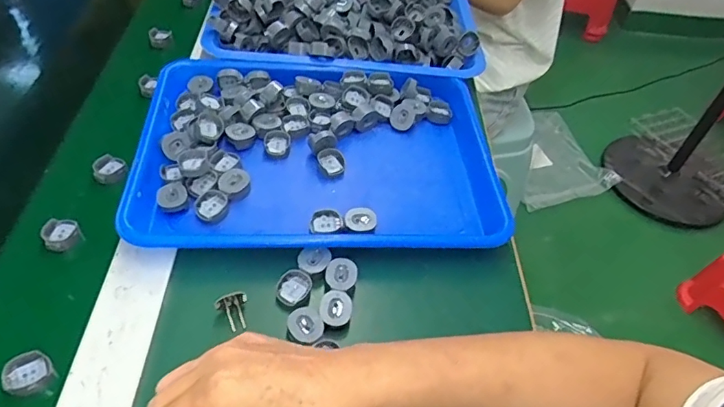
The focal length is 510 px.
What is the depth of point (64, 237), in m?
0.432
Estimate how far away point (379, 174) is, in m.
0.488
